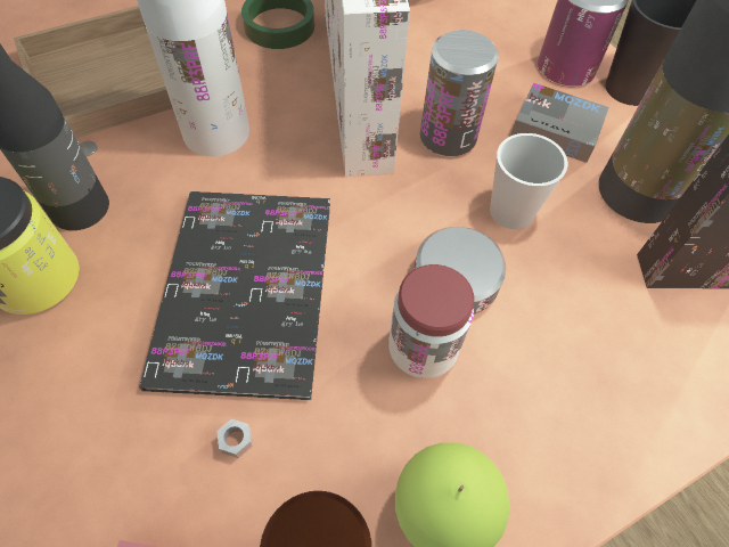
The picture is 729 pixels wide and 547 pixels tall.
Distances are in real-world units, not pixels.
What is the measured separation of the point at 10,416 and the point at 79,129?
0.33m

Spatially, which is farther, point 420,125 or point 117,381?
point 420,125

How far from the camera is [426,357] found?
1.570 feet

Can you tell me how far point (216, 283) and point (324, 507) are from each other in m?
0.27

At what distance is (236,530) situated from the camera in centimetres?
45.5

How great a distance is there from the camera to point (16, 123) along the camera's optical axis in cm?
47.8

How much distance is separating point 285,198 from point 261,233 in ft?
0.16

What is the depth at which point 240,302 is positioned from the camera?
0.55 meters

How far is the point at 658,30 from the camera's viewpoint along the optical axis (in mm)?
618

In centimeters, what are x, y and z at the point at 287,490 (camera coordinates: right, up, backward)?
(-6.2, -17.5, -47.2)

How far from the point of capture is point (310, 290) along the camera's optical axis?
55.7 cm

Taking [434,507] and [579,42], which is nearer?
[434,507]

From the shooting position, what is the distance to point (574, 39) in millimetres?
670

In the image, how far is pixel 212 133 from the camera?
62.7cm

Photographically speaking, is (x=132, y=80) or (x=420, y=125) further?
(x=132, y=80)

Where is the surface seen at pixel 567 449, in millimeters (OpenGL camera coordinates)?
(171, -148, -494)

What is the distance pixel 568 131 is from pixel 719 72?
195 millimetres
